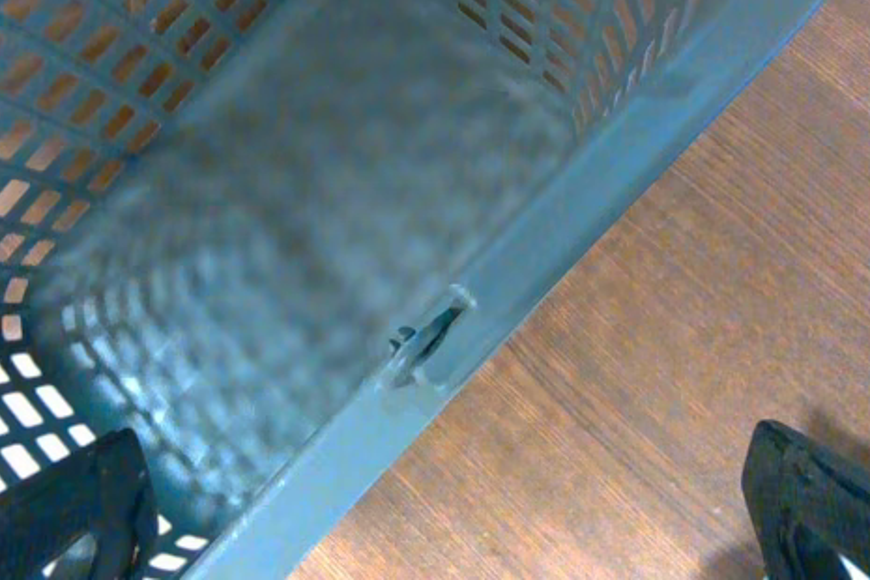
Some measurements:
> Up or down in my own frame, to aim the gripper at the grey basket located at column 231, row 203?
down
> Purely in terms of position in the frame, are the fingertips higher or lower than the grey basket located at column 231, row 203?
lower
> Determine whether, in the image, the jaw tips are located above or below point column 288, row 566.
above
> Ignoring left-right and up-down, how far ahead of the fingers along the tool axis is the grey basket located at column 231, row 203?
30.8 cm
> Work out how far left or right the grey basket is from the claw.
left by 14.9 cm
